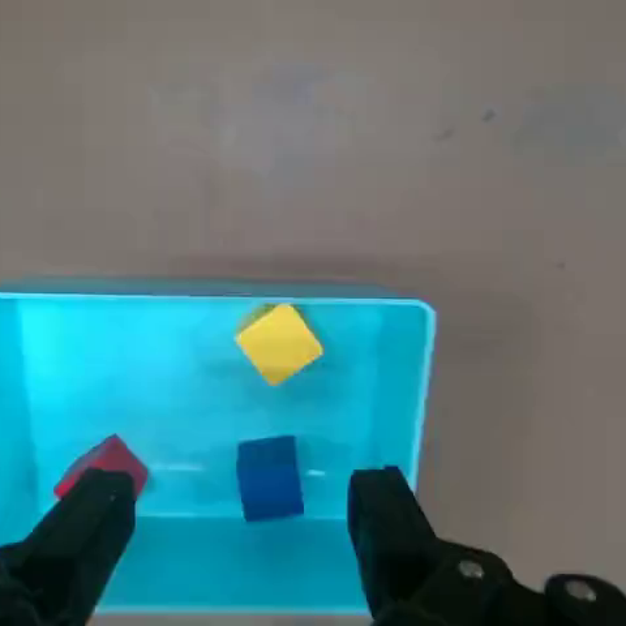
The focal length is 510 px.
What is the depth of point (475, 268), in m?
0.419
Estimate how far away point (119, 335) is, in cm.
42.4
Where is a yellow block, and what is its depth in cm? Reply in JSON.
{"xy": [277, 339], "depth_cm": 37.3}
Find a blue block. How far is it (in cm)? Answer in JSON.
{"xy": [268, 466], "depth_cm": 40.6}
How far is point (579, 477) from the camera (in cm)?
47.0
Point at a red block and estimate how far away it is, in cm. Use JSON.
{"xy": [111, 455], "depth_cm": 42.2}
